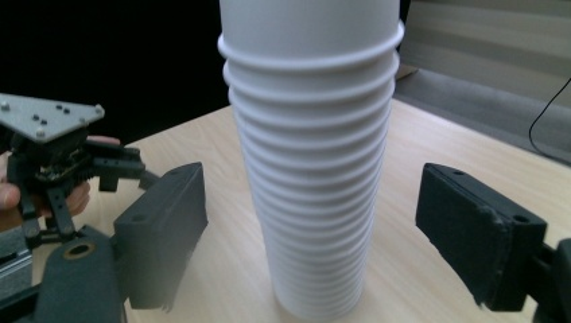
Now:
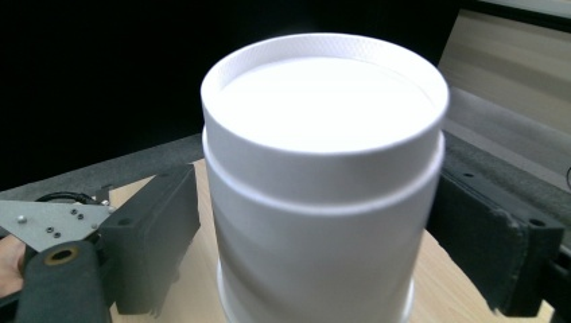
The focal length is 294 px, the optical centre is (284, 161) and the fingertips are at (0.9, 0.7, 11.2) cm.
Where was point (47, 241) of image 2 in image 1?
[33, 126]
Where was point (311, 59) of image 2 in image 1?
out of view
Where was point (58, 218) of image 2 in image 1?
[44, 110]
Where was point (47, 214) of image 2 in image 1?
[32, 106]
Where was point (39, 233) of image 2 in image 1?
[25, 119]
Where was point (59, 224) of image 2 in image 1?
[45, 114]
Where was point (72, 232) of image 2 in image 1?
[59, 122]
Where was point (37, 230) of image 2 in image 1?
[21, 117]
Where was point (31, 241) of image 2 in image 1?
[16, 124]
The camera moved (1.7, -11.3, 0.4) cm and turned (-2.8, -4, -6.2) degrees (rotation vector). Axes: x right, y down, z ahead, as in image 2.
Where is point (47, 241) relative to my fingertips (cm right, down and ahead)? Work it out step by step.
Match in image 1: (33, 126)
Lens distortion: small
With the camera's turn undone = (33, 126) rotated by (2.8, 4, 6.2) degrees = (70, 89)
Disparity in y = 89 - 241 = -152 px
Pixels from centre = 89 - 161 = -72 px
Depth = (focal length * move down - pixels from centre * move ahead) / disparity = (294 * (-11.3) - (-72) * 0.4) / (-152) = (-3322.2 - (-28.8)) / (-152) = -3293.4 / (-152) = 21.7 cm
Right of the camera ≈ -17.7 cm
Down from the camera ≈ 6.0 cm
Offset = (right, down, depth) - fingertips = (-17.7, 6.0, 21.7) - (0.9, 0.7, 11.2) = (-18.6, 5.3, 10.5) cm
If I closed now, would that point be between the fingertips? no
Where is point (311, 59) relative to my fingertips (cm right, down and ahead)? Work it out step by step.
Match in image 1: out of view, so can't triangulate
Estimated depth ≈ 9.0 cm
Right of the camera = (x - centre x) * depth / focal length = (311 - 284) * 9.0 / 294 = 0.8 cm
Down from the camera = (y - centre y) * depth / focal length = (59 - 161) * 9.0 / 294 = -3.1 cm
Offset = (right, down, depth) - fingertips = (0.8, -3.1, 9.0) - (0.9, 0.7, 11.2) = (-0.1, -3.8, -2.2) cm
If I closed now, would that point be between the fingertips? no
